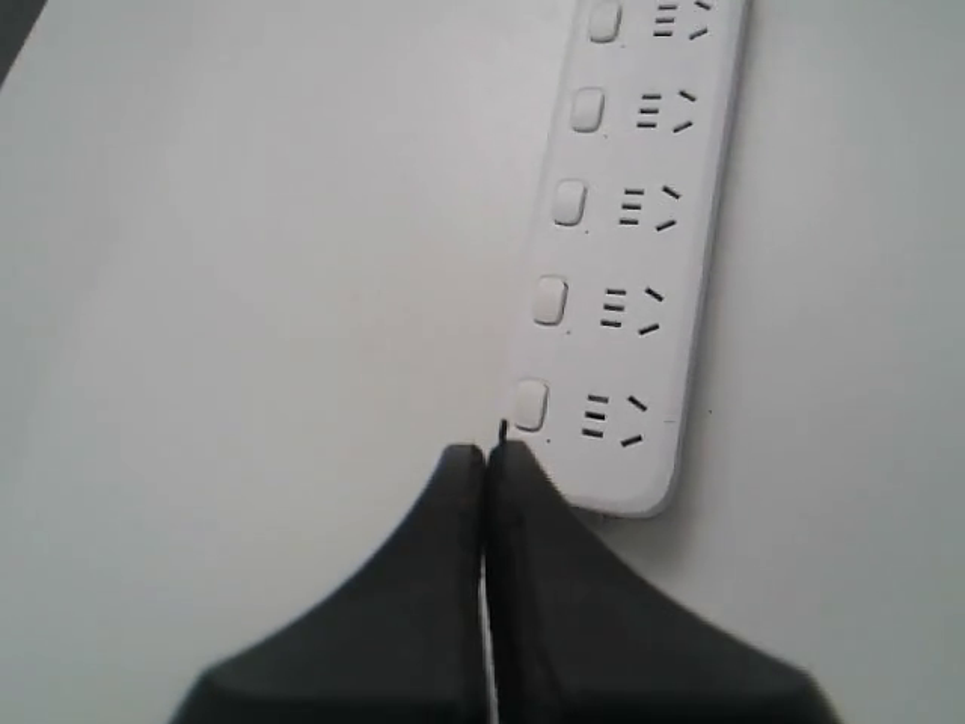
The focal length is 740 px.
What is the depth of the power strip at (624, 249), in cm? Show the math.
Physical size: about 7.0 cm
Opposite edges: (531, 235), (707, 262)
Size in the image = sqrt((707 - 531)^2 + (262 - 235)^2) = 178 px
Distance = focal length * physical size / size in the image = 740 * 7.0 / 178 = 29.1 cm
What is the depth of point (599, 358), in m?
0.281
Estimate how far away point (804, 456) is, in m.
0.275
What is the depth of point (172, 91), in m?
0.438
